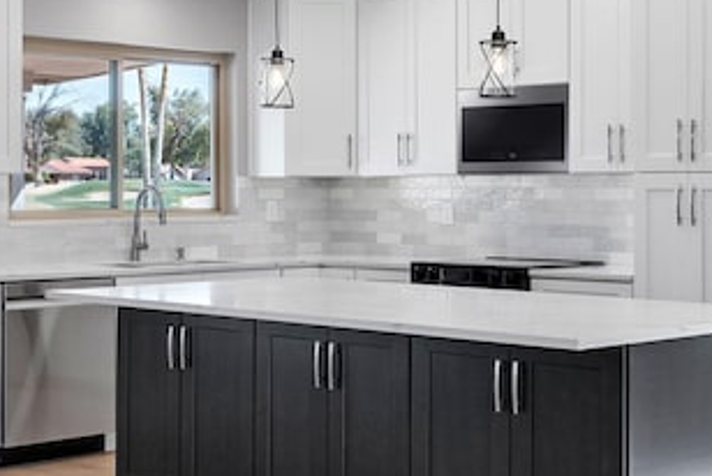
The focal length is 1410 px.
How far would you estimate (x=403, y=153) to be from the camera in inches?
304

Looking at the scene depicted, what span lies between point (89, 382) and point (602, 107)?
9.12 ft

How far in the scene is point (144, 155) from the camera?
7832 millimetres

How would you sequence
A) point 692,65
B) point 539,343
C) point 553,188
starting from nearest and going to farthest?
point 539,343
point 692,65
point 553,188

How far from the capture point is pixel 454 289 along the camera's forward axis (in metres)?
5.44

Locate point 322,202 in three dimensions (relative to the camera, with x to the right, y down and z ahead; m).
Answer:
(-0.20, -0.22, 8.54)

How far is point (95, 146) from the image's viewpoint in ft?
25.1

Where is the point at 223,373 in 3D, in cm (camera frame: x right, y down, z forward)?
(-47, 48, 510)

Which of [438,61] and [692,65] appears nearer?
[692,65]

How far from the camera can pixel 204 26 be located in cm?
796

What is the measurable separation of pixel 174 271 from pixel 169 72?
53.6 inches

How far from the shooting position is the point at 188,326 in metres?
5.25

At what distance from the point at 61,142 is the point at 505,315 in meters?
3.88

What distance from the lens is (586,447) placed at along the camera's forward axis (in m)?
3.89

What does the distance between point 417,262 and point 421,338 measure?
2859 mm

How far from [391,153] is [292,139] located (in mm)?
575

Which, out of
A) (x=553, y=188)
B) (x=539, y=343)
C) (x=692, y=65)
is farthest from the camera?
(x=553, y=188)

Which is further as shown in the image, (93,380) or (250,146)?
(250,146)

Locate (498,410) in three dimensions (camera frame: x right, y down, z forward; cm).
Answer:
(41, 50, 412)

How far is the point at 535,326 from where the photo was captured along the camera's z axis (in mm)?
3897

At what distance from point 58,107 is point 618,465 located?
4.51 m

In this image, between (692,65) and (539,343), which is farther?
(692,65)

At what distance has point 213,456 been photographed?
5145mm
